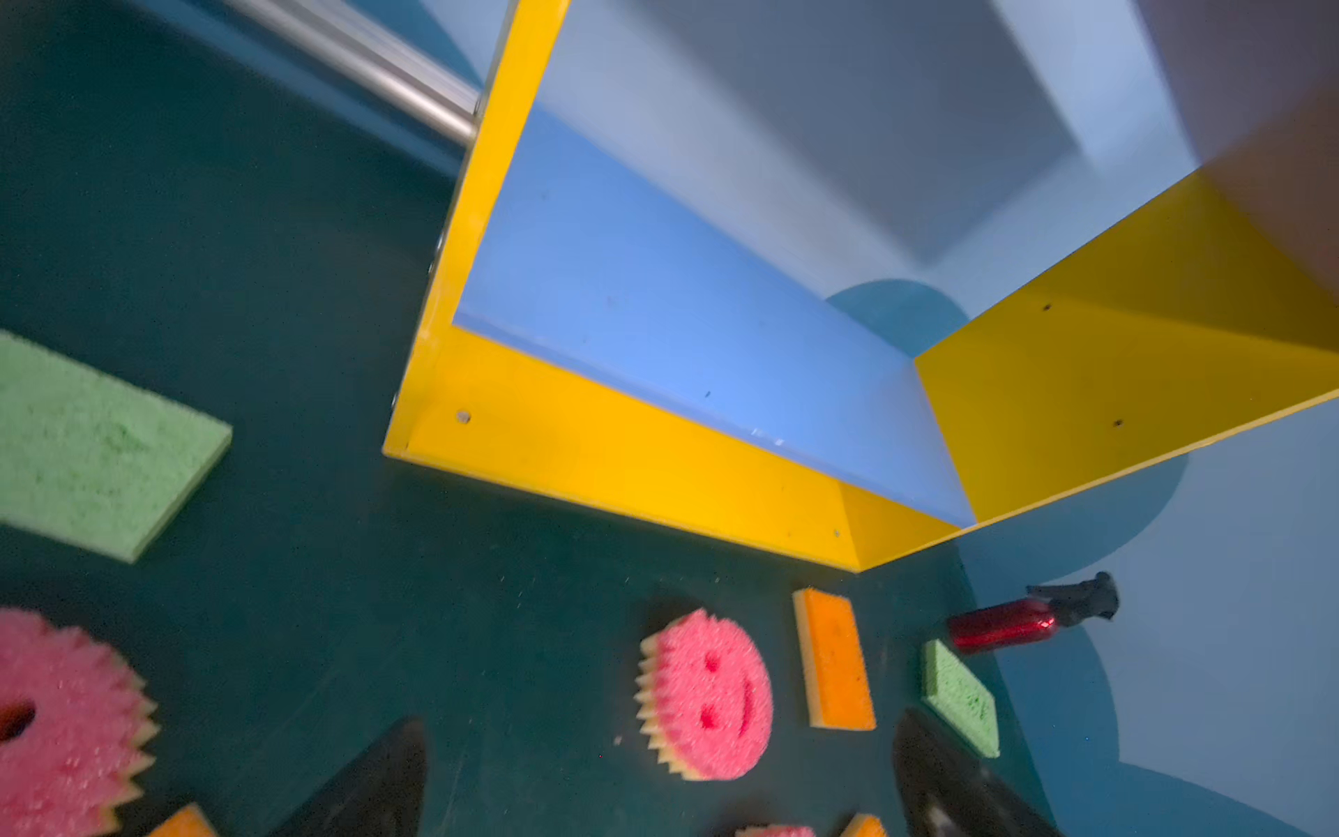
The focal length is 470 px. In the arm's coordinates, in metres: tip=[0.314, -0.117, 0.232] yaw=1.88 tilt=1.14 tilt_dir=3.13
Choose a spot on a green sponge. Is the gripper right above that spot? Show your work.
Green sponge: at (109, 455)
Where the gripper would land: (417, 771)
Offset right in the image ≈ -0.166 m
Offset up in the image ≈ 0.115 m
Image right, in the arm's axes = (cos(yaw), sin(yaw)) = (cos(1.88), sin(1.88)) = (-0.304, 0.953)
Image up, in the arm's axes = (-sin(yaw), cos(yaw)) = (-0.953, -0.304)
Move = offset right · image right + offset up · image up = -0.166 · (-0.304, 0.953) + 0.115 · (-0.953, -0.304) = (-0.059, -0.193) m
Target = tip + move = (0.314, -0.117) + (-0.059, -0.193) = (0.255, -0.310) m
Length of the move = √((-0.059)² + (-0.193)²) = 0.202 m
Lined up (within 0.02 m)? 0.202 ≥ 0.02, so no
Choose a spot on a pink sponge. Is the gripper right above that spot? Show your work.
Pink sponge: at (704, 684)
Where the gripper would land: (417, 771)
Offset right in the image ≈ 0.165 m
Offset up in the image ≈ 0.048 m
Image right, in the arm's axes = (cos(yaw), sin(yaw)) = (cos(1.88), sin(1.88)) = (-0.304, 0.953)
Image up, in the arm's axes = (-sin(yaw), cos(yaw)) = (-0.953, -0.304)
Move = offset right · image right + offset up · image up = 0.165 · (-0.304, 0.953) + 0.048 · (-0.953, -0.304) = (-0.096, 0.143) m
Target = tip + move = (0.314, -0.117) + (-0.096, 0.143) = (0.218, 0.026) m
Length of the move = √((-0.096)² + 0.143²) = 0.172 m
Lined up (within 0.02 m)? 0.172 ≥ 0.02, so no
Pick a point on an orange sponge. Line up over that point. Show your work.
Orange sponge: at (825, 617)
Where the gripper would land: (417, 771)
Offset right in the image ≈ 0.336 m
Offset up in the image ≈ 0.121 m
Image right, in the arm's axes = (cos(yaw), sin(yaw)) = (cos(1.88), sin(1.88)) = (-0.304, 0.953)
Image up, in the arm's axes = (-sin(yaw), cos(yaw)) = (-0.953, -0.304)
Move = offset right · image right + offset up · image up = 0.336 · (-0.304, 0.953) + 0.121 · (-0.953, -0.304) = (-0.217, 0.283) m
Target = tip + move = (0.314, -0.117) + (-0.217, 0.283) = (0.097, 0.166) m
Length of the move = √((-0.217)² + 0.283²) = 0.357 m
Lined up already (within 0.02 m)? 0.357 ≥ 0.02, so no
